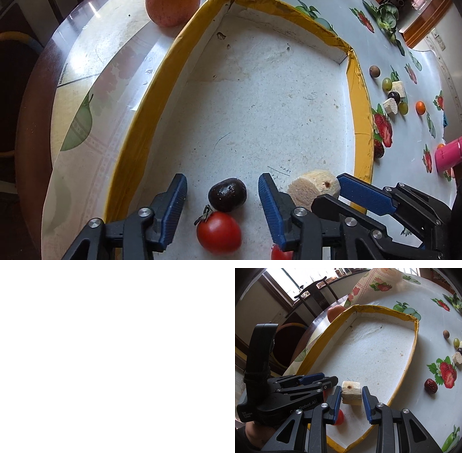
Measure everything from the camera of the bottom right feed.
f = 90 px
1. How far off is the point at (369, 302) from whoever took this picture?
9.8 in
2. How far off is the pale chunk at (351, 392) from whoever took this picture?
4.6 in
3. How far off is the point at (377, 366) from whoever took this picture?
6.3 in
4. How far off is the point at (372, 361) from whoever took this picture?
6.6 in
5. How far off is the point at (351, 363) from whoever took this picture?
7.3 in
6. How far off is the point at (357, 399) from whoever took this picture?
4.6 in
